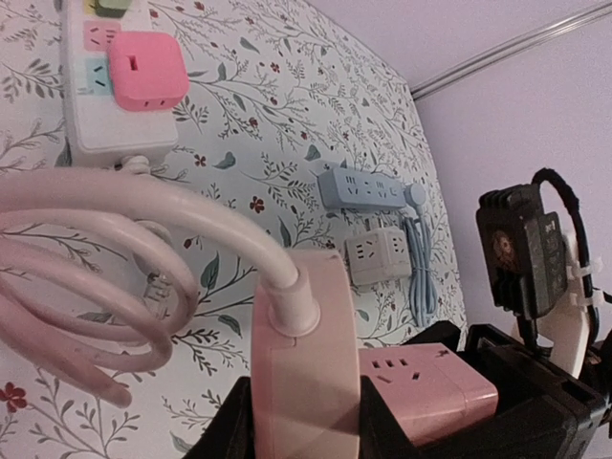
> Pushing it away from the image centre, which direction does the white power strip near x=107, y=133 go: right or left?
left
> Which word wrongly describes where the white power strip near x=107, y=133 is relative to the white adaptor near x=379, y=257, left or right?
right
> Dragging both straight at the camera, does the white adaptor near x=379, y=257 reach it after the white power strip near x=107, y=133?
yes
